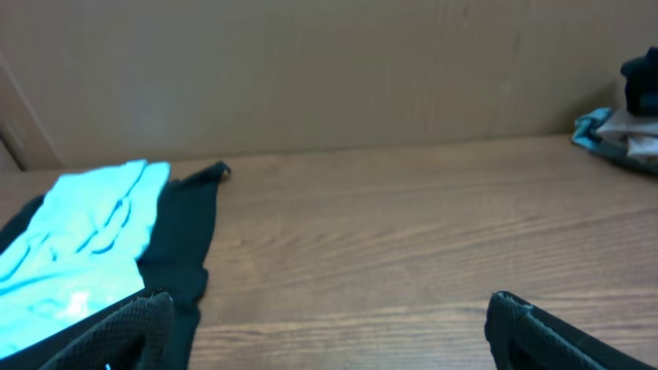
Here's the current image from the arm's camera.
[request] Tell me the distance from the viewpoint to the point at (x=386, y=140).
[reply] 623 millimetres
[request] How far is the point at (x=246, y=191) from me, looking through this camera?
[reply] 504 millimetres
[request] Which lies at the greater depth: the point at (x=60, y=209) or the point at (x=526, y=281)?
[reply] The point at (x=60, y=209)
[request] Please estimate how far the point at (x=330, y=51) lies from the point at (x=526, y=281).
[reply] 412 millimetres
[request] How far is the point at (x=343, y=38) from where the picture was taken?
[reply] 515 millimetres
